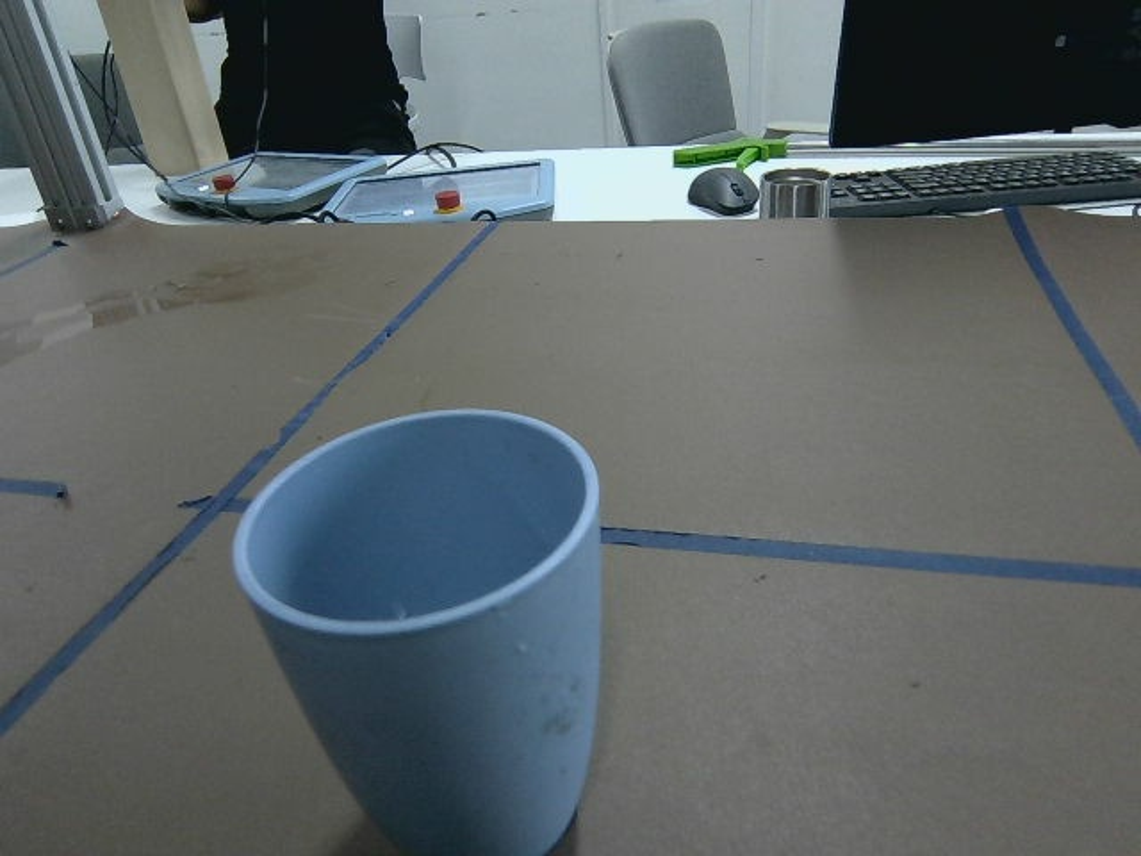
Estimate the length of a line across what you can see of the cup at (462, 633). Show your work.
True size: about 7.1 cm
Endpoints: (264, 633), (599, 633)
Size in pixels = 599 - 264 = 335 px
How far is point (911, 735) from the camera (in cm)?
24.2
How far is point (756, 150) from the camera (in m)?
1.180
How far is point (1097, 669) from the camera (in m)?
0.257
